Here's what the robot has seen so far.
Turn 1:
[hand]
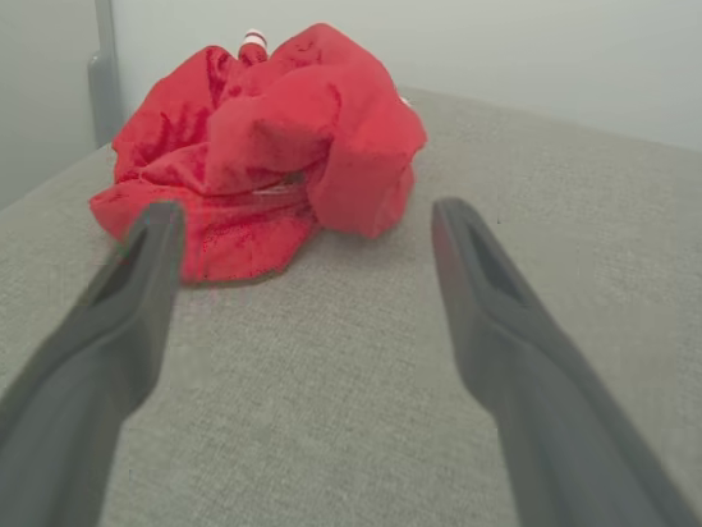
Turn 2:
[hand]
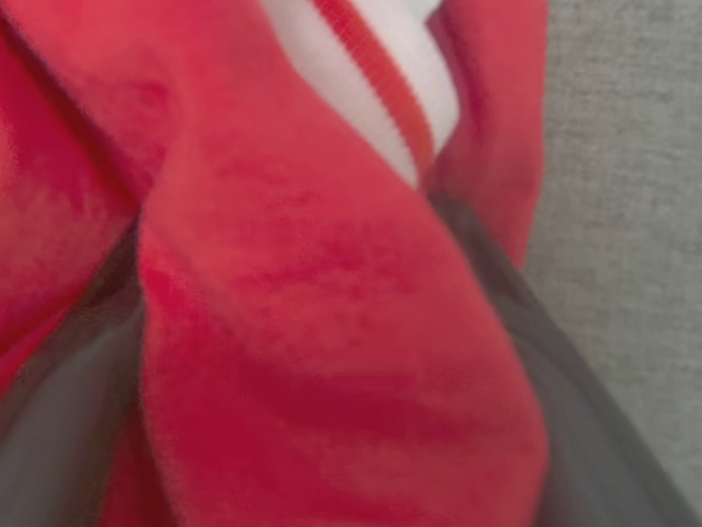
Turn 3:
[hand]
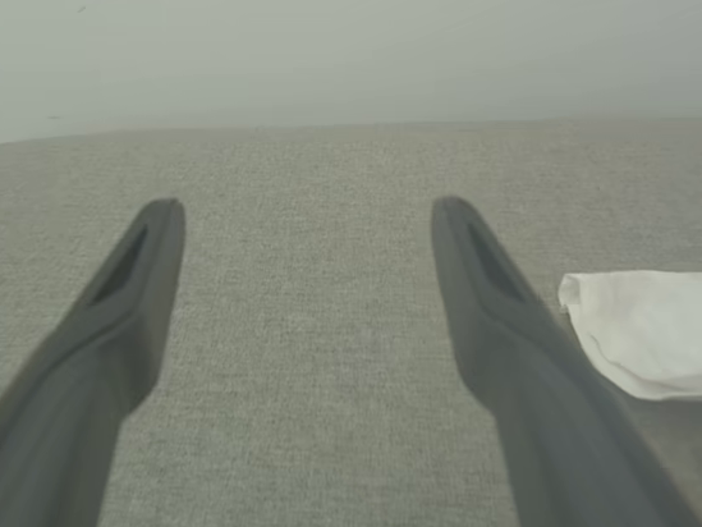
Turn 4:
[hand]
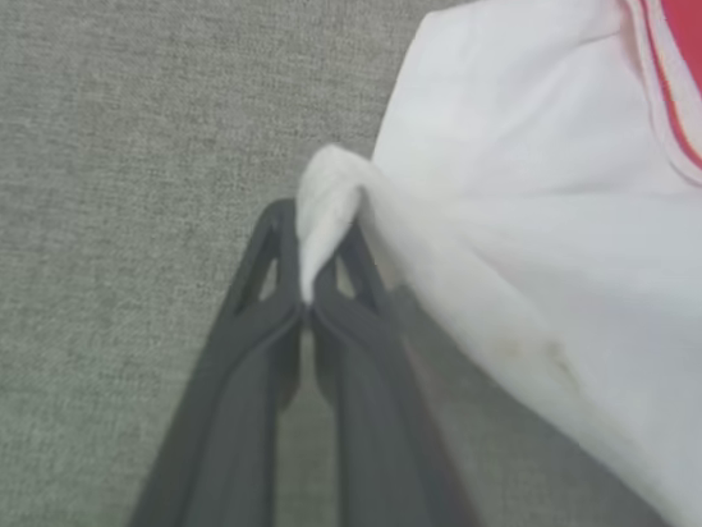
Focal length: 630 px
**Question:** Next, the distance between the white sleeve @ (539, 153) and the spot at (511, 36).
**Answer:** 3.6 cm

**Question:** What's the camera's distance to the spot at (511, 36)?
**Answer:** 16.3 cm

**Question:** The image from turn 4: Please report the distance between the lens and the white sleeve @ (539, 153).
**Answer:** 15.2 cm

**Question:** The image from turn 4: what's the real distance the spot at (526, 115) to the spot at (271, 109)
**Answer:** 6.4 cm

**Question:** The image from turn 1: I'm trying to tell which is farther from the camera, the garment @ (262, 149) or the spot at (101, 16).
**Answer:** the spot at (101, 16)

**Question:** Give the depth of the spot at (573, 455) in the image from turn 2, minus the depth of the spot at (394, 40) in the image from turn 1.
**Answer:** -62.1 cm

